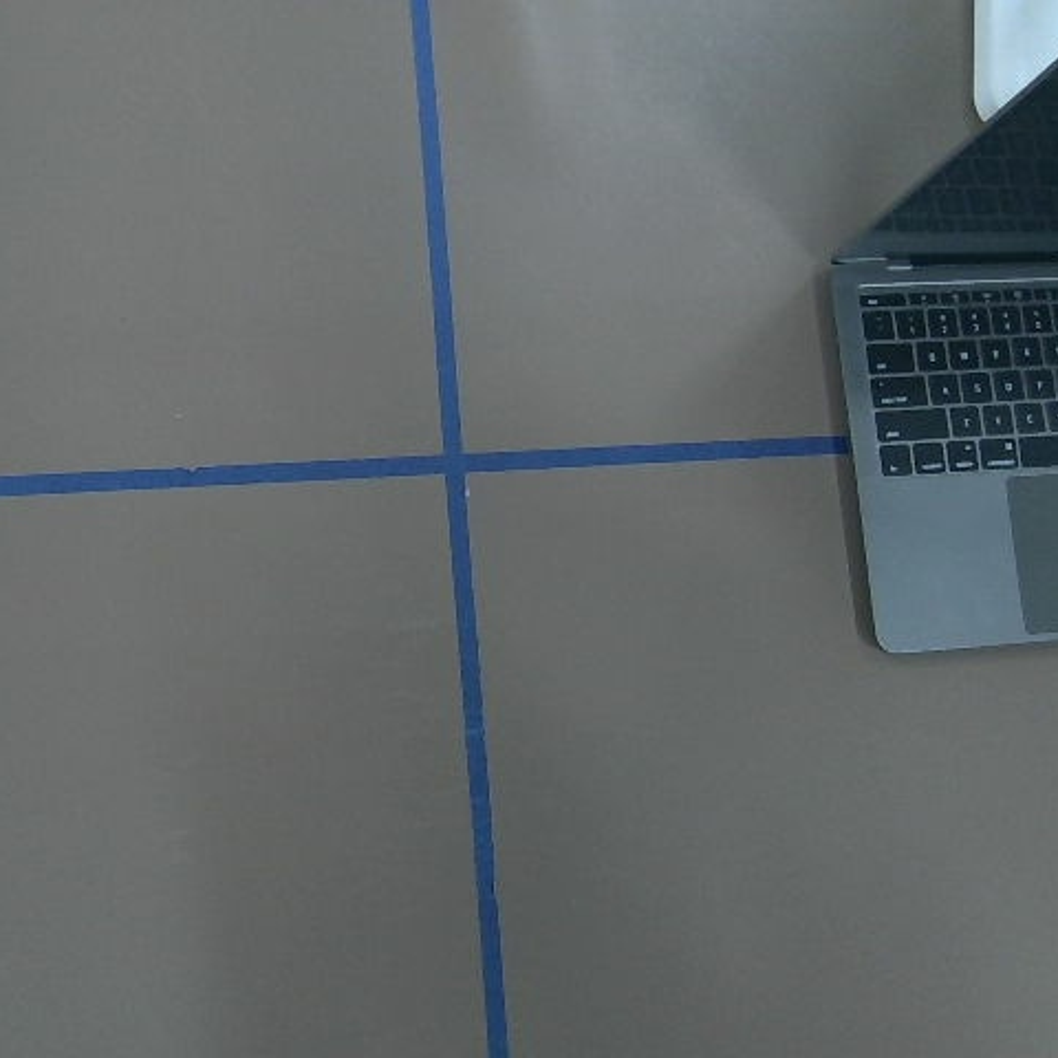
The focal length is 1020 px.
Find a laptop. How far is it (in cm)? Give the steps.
Location: (968, 296)
Edges: (967, 144), (967, 646)
Apparent span = 646 - 144 = 502 px
True span: about 25.6 cm
Depth = focal length * true span / apparent span = 1020 * 25.6 / 502 = 52.0 cm
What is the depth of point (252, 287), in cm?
52.8
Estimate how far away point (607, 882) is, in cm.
51.6
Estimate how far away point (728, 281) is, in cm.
55.6
